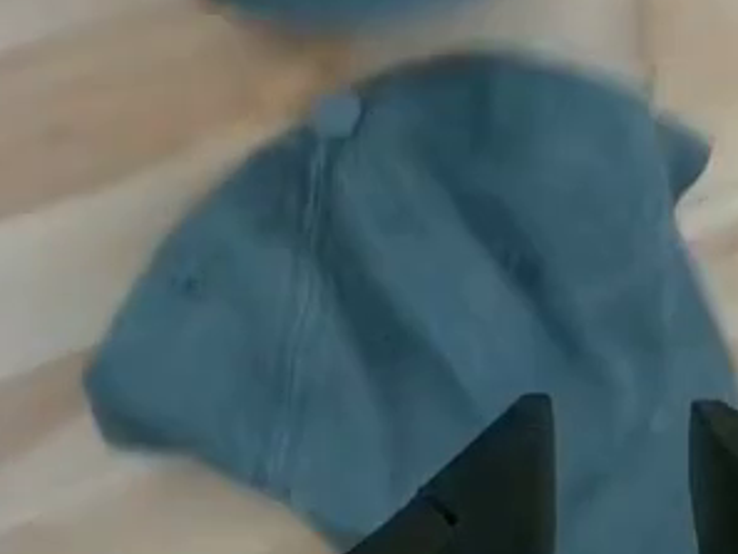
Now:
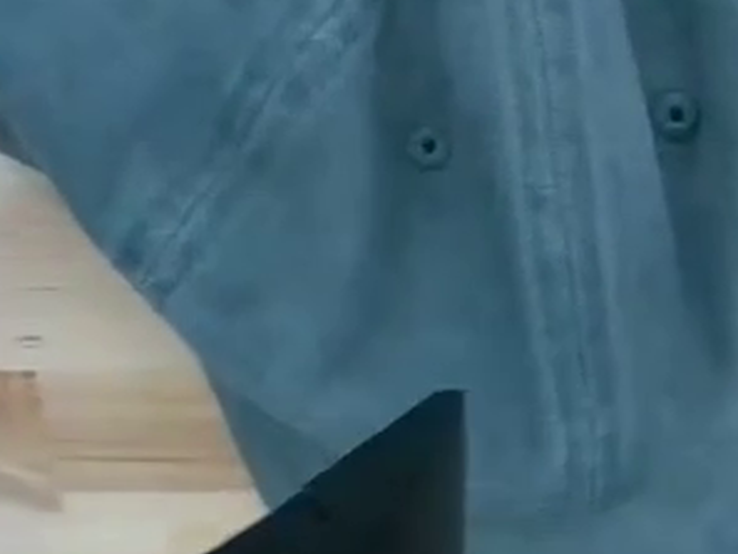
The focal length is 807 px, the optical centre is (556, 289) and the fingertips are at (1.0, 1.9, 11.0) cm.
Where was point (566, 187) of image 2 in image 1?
[473, 337]
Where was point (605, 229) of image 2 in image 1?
[509, 345]
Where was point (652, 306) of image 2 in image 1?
[554, 378]
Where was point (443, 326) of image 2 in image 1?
[442, 442]
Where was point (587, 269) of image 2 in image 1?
[506, 377]
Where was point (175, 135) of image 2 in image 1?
[254, 402]
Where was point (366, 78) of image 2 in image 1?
[342, 328]
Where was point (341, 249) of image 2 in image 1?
[369, 428]
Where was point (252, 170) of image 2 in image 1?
[303, 406]
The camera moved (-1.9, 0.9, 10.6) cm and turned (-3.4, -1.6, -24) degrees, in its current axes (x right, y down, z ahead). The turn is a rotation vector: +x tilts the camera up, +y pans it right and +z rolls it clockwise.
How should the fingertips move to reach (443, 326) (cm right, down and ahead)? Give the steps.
In image 1: (442, 442)
Lens distortion: small, but the point shifts too little to triangulate reliably
Estimated depth ~ 16.6 cm
Right of the camera = (x - centre x) * depth / focal length = (443 - 556) * 16.6 / 807 = -2.3 cm
Down from the camera = (y - centre y) * depth / focal length = (326 - 289) * 16.6 / 807 = 0.8 cm
From the fingertips = (right, down, depth) - fingertips = (-2.3, 0.8, 16.6) - (1.0, 1.9, 11.0) = (-3.3, -1.1, 5.6) cm
Between the fingers? no
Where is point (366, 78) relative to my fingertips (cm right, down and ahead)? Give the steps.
In image 1: (342, 328)
Lens distortion: small
Corrected for the turn = (342, 328) rotated by (3.4, 1.6, 24) degrees = (377, 196)
Disparity in y = 196 - 78 = 118 px
Pixels from centre = 196 - 289 = -93 px
Depth = (focal length * move down - pixels from centre * move ahead) / disparity = (807 * 0.9 - (-93) * 10.6) / 118 = (726.3 - (-985.8)) / 118 = 1712.1 / 118 = 14.5 cm
Right of the camera = (x - centre x) * depth / focal length = (366 - 556) * 14.5 / 807 = -3.4 cm
Down from the camera = (y - centre y) * depth / focal length = (78 - 289) * 14.5 / 807 = -3.8 cm
From the fingertips = (right, down, depth) - fingertips = (-3.4, -3.8, 14.5) - (1.0, 1.9, 11.0) = (-4.4, -5.7, 3.5) cm
Between the fingers? no
